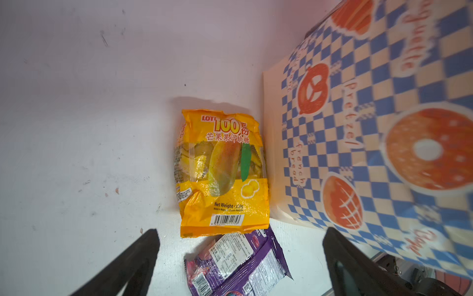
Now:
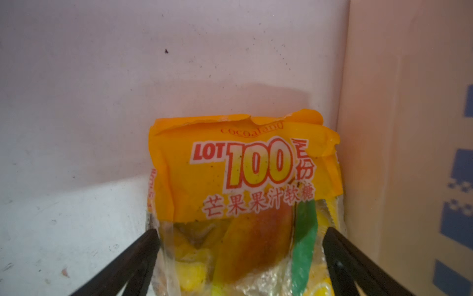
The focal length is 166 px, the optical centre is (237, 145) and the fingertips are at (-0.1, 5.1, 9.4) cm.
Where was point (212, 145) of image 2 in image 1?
[209, 116]
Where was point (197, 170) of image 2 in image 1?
[203, 123]
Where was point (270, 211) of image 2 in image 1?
[231, 142]
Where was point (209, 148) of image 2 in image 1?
[207, 117]
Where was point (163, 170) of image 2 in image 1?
[189, 122]
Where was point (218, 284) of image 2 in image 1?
[211, 165]
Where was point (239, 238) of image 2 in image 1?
[220, 149]
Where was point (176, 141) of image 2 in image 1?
[194, 114]
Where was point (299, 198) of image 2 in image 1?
[243, 141]
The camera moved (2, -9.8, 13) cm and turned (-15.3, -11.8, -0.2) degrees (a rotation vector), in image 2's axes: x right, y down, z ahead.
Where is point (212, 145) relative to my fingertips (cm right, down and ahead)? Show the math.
In image 1: (209, 116)
Lens distortion: small, but non-square pixels can throw off triangulation
Depth ≈ 9.2 cm
Right of the camera = (x − centre x) × depth ÷ focal length = (212 − 237) × 9.2 ÷ 166 = -1.4 cm
Down from the camera = (y − centre y) × depth ÷ focal length = (145 − 145) × 9.2 ÷ 166 = 0.0 cm
From the fingertips = (right, down, depth) − fingertips = (-1.4, 0.0, 9.2) − (-0.1, 5.1, 9.4) = (-1.3, -5.1, -0.2) cm
Would the fingertips close on that exact spot? no
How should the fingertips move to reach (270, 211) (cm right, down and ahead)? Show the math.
In image 1: (231, 142)
Lens distortion: small
Without the rotation = (231, 142) rotated by (15.3, 11.8, 0.2) degrees = (266, 96)
Shift in y = 96 − 211 = -115 px
Pixels from centre = 96 − 145 = -49 px
Depth = (focal length × move down − pixels from centre × move ahead) ÷ shift = (166 × (-9.8) − (-49) × 13) ÷ (-115) = (-1626.8 − (-637)) ÷ (-115) = -989.8 ÷ (-115) = 8.6 cm
Right of the camera ≈ 1.7 cm
Down from the camera ≈ 3.2 cm
From the fingertips = (right, down, depth) − fingertips = (1.7, 3.2, 8.6) − (-0.1, 5.1, 9.4) = (1.8, -1.9, -0.8) cm
Would the fingertips close on that exact spot? no
